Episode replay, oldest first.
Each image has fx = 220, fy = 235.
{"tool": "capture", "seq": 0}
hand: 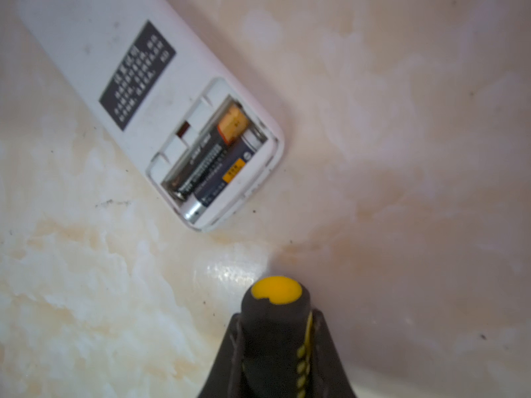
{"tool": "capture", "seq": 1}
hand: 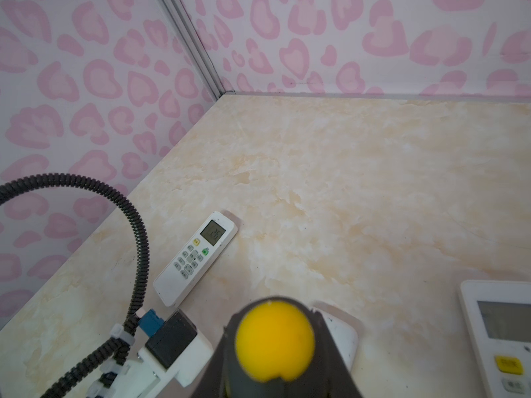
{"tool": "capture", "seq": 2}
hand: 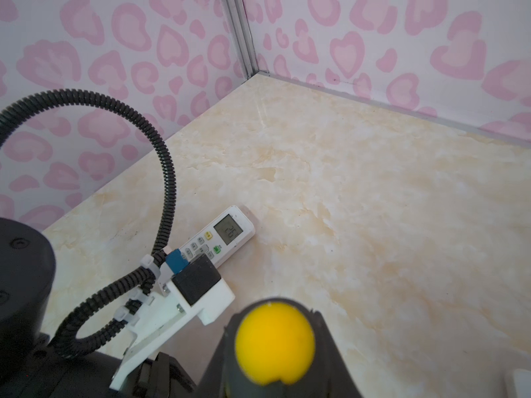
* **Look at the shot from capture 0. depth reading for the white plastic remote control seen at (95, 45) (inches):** 3.7
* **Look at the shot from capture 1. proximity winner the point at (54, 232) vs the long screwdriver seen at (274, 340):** long screwdriver seen at (274, 340)
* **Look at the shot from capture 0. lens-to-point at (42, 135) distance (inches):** 5.1
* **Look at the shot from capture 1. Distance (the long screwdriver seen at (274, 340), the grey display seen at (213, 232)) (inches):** 11.0
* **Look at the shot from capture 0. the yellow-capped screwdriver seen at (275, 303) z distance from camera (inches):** 3.2
